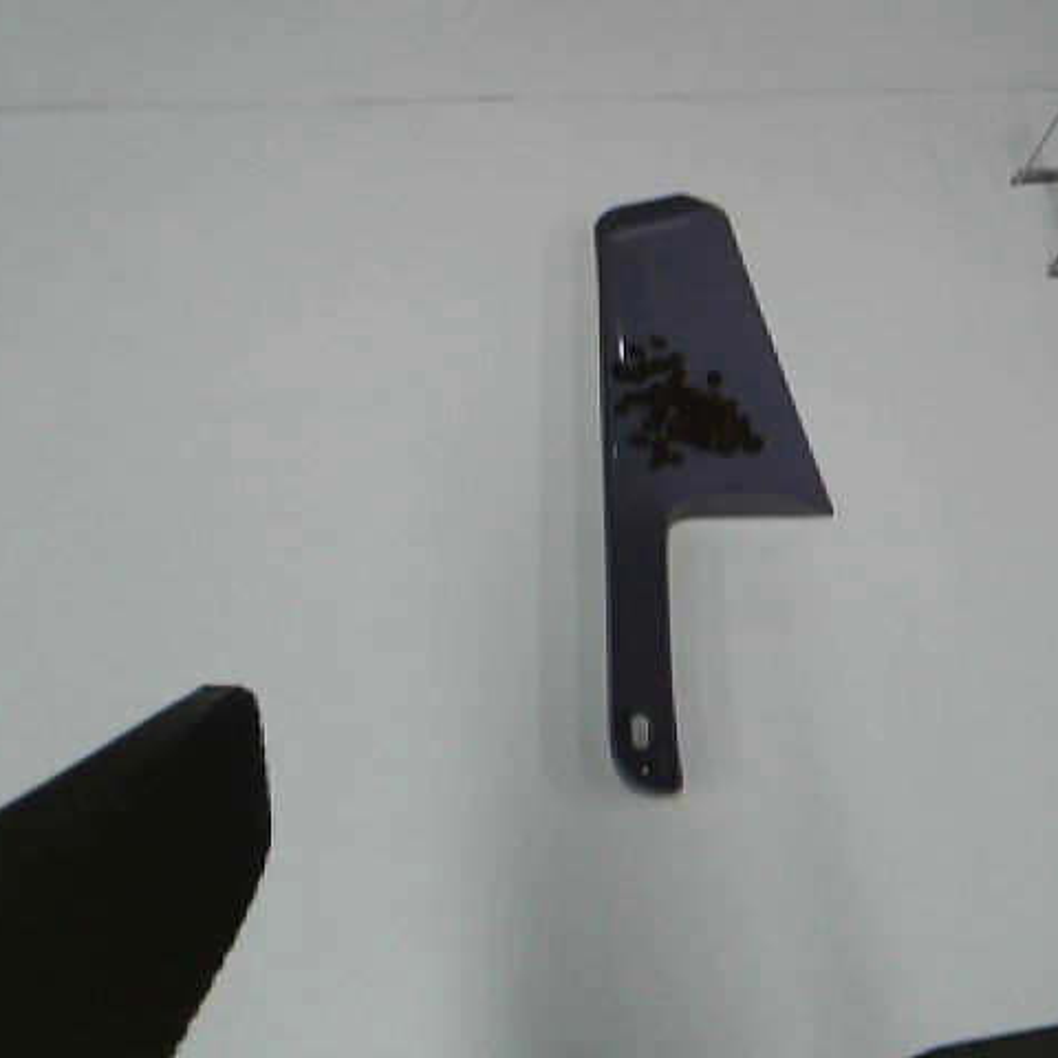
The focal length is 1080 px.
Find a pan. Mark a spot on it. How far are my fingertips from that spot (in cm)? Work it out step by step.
Where the fingertips would meet: pixel (685, 767), depth: about 12.1 cm
Pan: pixel (702, 285), depth: about 61.7 cm
Forward = object depth - fingertip depth = 61.7 - 12.1 = 49.6 cm
Right of the fingertips: about 0.9 cm
Down from the fingertips: about -14.3 cm
Distance = sqrt(forward^2 + right^2 + down^2) = sqrt(49.6^2 + 0.9^2 + (-14.3)^2) = 51.6 cm
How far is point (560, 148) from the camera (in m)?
0.661
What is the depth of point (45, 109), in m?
0.633
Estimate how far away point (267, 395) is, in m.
0.550
